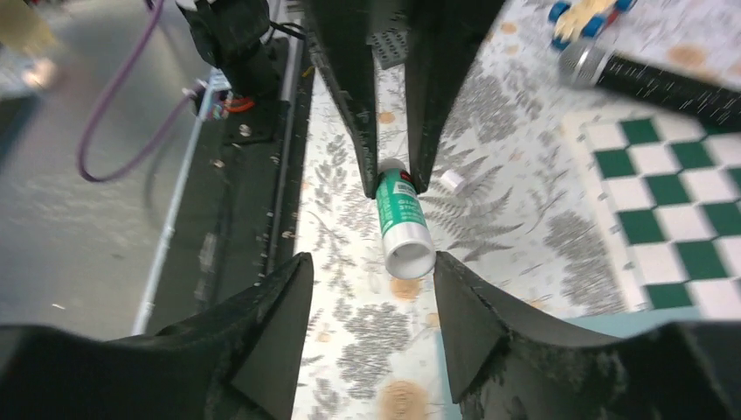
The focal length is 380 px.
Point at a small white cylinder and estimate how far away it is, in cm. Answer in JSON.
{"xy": [405, 234], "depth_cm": 14.3}
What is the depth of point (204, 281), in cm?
39.4
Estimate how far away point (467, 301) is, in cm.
10.2
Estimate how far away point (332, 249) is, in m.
0.39
